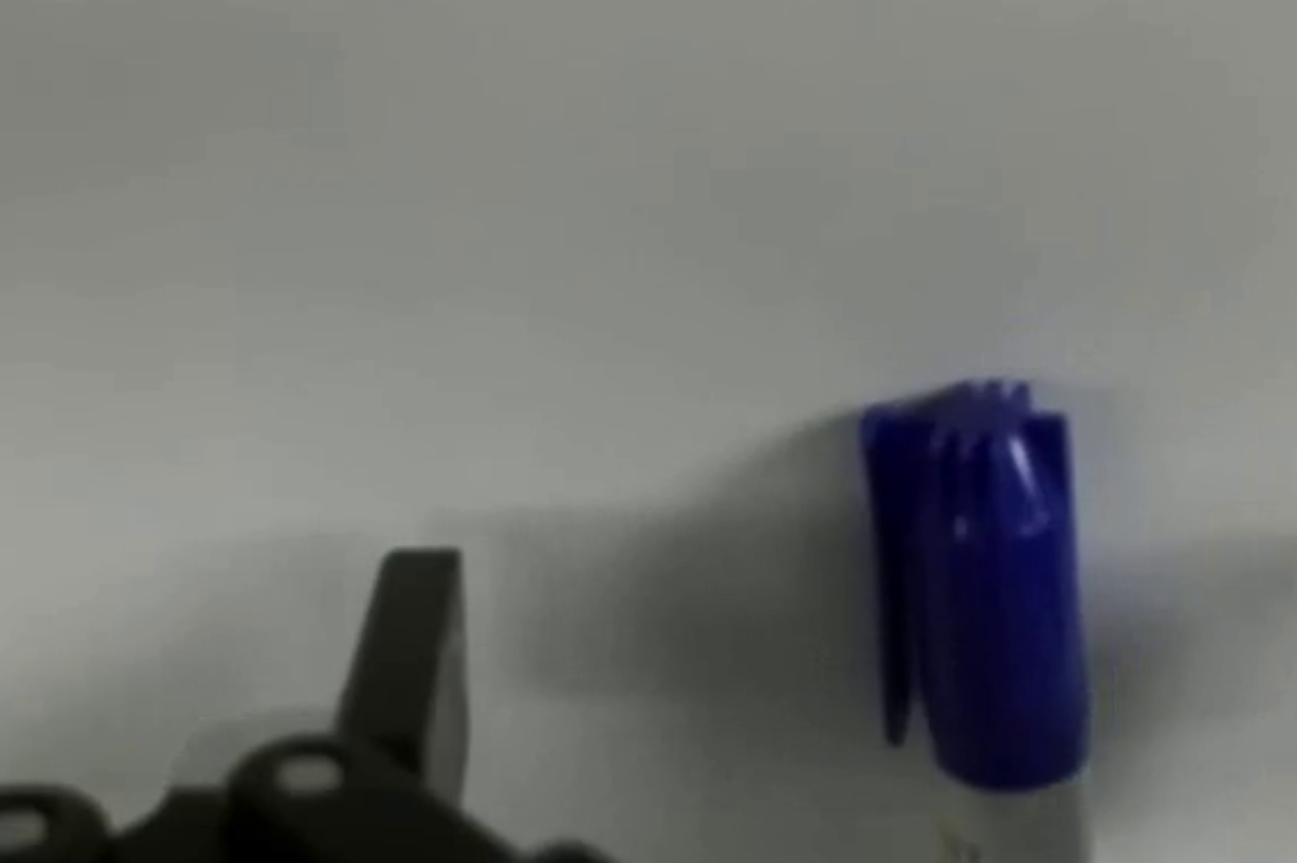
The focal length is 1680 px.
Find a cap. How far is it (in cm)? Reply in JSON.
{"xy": [971, 505], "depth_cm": 16.0}
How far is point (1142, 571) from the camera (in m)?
0.171
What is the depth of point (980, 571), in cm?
16.2
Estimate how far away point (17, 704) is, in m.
0.175
